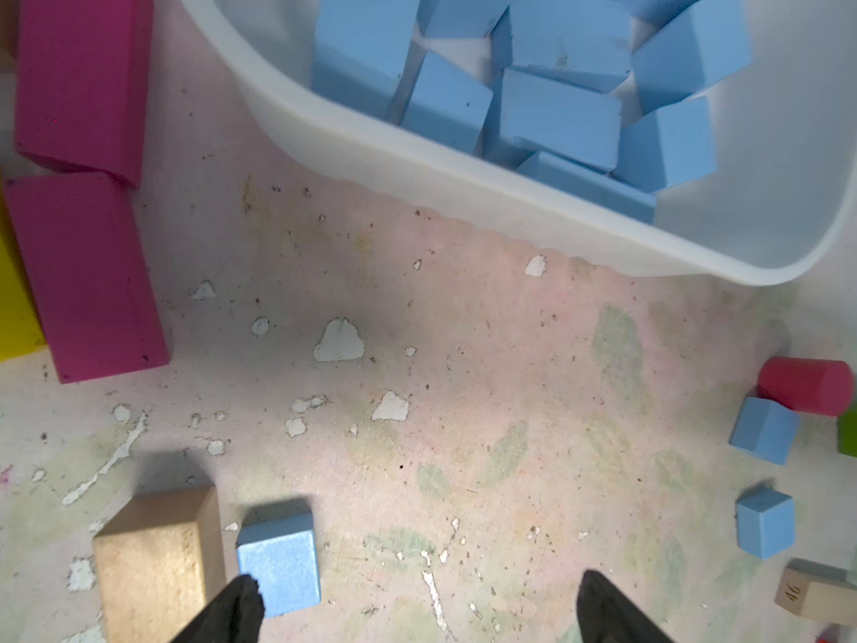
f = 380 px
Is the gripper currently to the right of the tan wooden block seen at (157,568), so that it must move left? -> Yes
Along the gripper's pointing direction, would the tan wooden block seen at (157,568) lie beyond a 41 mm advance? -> No
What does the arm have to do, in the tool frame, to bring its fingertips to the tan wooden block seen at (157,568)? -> 84 mm to the left / 22 mm down / 19 mm forward
